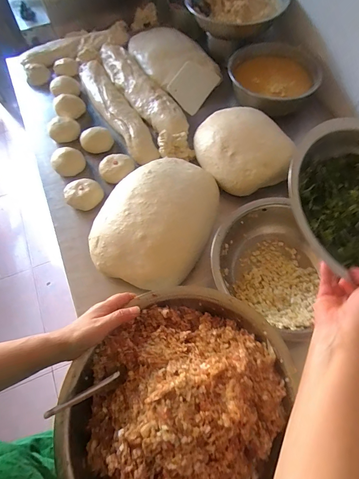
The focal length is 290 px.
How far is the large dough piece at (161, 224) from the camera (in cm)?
61.2
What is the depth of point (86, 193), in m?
0.662
